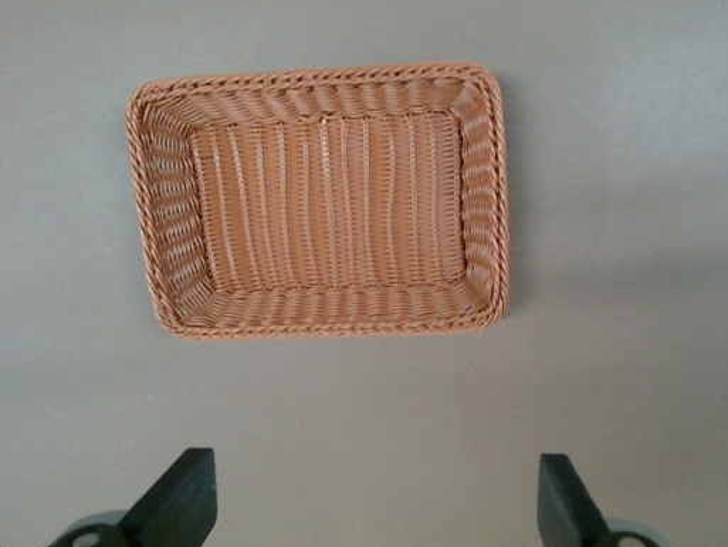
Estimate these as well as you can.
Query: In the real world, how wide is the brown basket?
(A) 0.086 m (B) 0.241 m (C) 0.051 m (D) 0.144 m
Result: B
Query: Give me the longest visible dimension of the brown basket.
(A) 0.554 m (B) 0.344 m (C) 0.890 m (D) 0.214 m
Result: B
